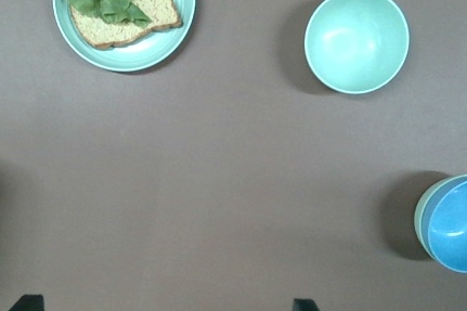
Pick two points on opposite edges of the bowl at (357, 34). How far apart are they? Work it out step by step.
Physical size ≈ 13.3 cm
Opposite edges: (305, 41), (409, 41)
Size in the image = 409 − 305 = 104 px
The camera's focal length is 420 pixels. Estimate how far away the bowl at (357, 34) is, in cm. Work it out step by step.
Distance from the camera = focal length × physical size / size in the image = 420 × 13.3 / 104 = 53.7 cm
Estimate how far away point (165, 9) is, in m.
0.58
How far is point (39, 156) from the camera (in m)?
0.63
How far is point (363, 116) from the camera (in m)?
0.61
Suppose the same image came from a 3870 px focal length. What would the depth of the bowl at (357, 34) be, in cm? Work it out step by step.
Distance from the camera = focal length × physical size / size in the image = 3870 × 13.3 / 104 = 494.9 cm
